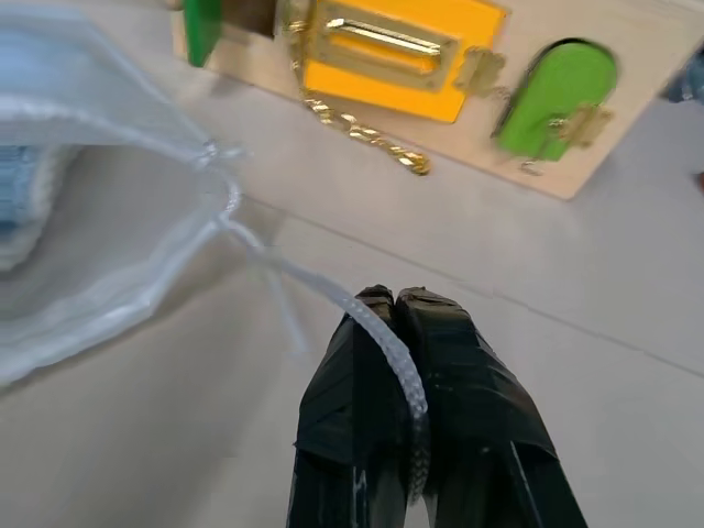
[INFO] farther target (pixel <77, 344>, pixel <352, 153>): pixel <352, 153>
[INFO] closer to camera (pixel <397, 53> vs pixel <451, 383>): pixel <451, 383>
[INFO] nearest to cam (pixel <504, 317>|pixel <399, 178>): pixel <504, 317>
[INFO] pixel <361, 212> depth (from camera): 9.8 in
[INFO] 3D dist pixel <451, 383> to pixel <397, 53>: 9.2 in
